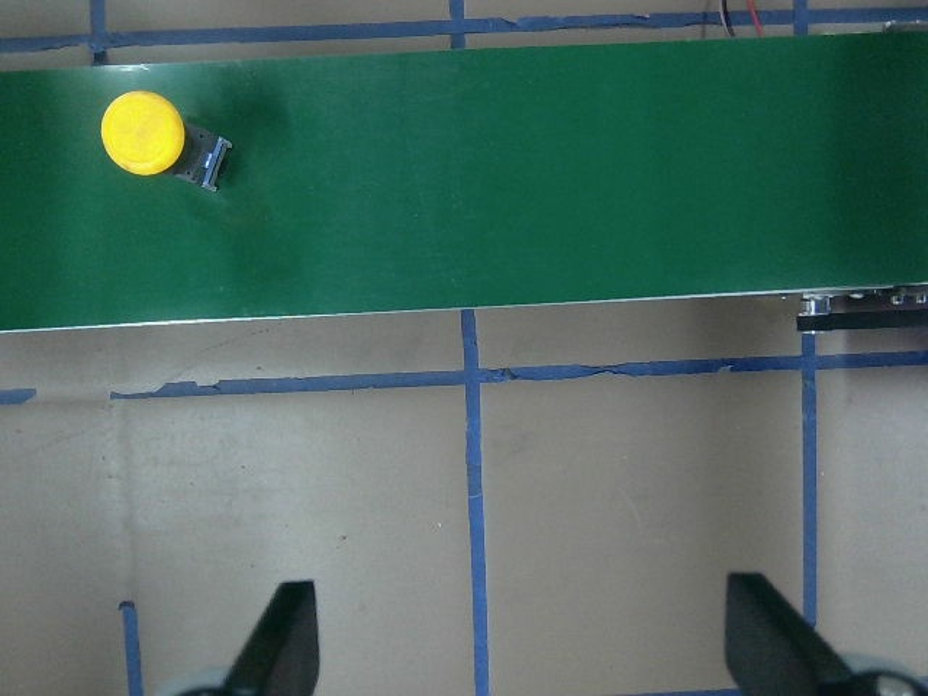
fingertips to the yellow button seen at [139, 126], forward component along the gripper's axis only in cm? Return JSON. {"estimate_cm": 20.3}
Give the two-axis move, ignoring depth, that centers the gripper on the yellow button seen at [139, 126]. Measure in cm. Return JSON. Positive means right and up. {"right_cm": -18.1, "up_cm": 15.0}
